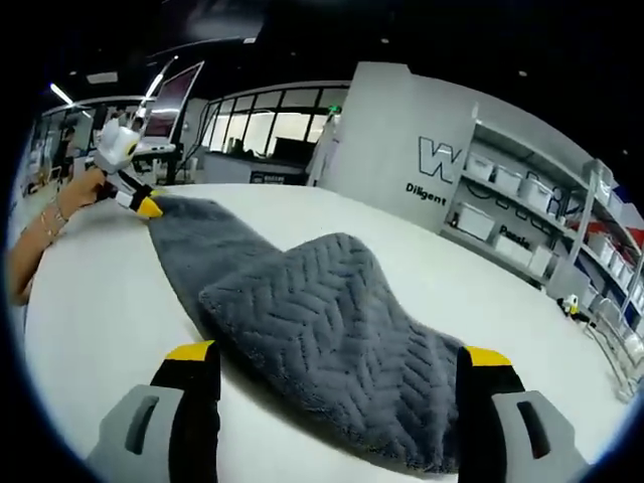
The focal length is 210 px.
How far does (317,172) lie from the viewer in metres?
2.546

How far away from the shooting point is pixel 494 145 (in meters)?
1.675

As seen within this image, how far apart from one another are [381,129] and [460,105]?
3.685ft

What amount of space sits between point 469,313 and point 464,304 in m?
0.027

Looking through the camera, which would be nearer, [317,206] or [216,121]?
[317,206]

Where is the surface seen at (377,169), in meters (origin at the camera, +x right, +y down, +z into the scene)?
(0.566, -1.032, 2.526)

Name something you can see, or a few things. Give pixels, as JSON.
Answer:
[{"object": "towel", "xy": [332, 322]}]

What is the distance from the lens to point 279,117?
380.1 centimetres

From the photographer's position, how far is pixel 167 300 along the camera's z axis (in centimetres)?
15.8

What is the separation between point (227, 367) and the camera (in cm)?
12.7

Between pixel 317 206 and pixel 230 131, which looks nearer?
pixel 317 206

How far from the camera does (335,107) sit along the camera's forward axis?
10.394ft

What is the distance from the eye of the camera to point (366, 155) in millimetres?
2517

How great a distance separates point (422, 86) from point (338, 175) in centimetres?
173.2

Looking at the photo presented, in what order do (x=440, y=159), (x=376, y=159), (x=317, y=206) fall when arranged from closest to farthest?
(x=317, y=206) < (x=440, y=159) < (x=376, y=159)

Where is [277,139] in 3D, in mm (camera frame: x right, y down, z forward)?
(-1116, -2227, 3733)

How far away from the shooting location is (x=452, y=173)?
2125 millimetres

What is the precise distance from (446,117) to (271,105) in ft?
12.274
